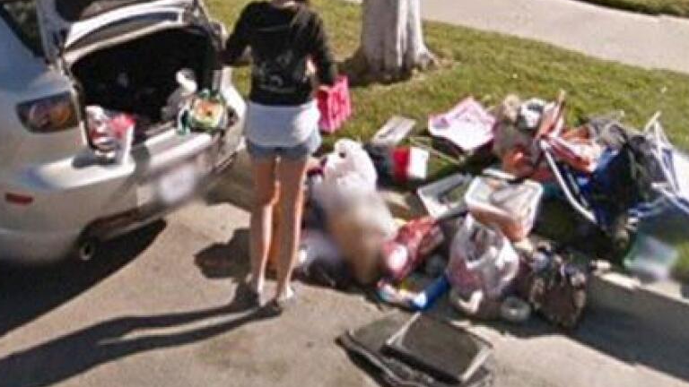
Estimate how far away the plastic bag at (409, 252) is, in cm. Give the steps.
Edges: (383, 278), (440, 223)
Physical size ~ 36.6 cm
Apparent size = sqrt((440 - 383)**2 + (278 - 223)**2) = 79 px
Focal length ~ 990 px
Depth = focal length * physical size / apparent size = 990 * 36.6 / 79 = 458.7 cm
